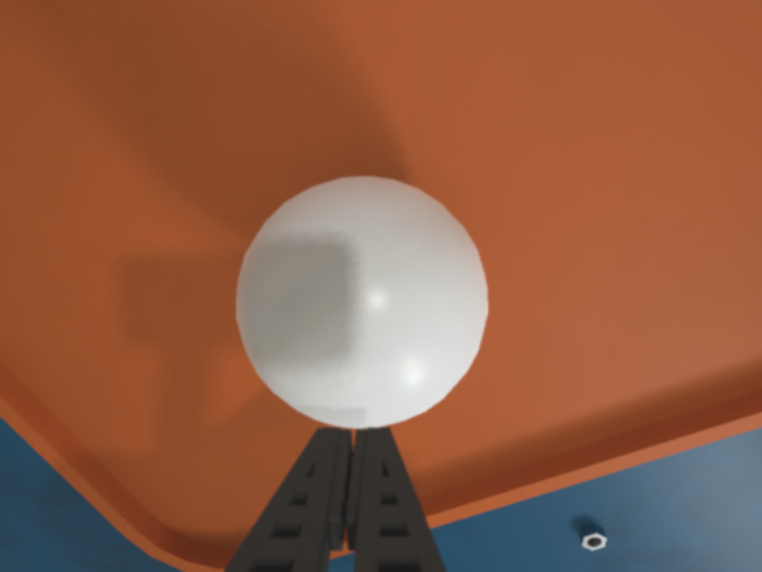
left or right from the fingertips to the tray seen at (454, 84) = Right
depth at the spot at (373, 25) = 0.151 meters
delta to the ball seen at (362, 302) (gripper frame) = Right by 0.001 meters, then up by 0.019 meters, then forward by 0.021 meters
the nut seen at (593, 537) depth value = 0.243 meters
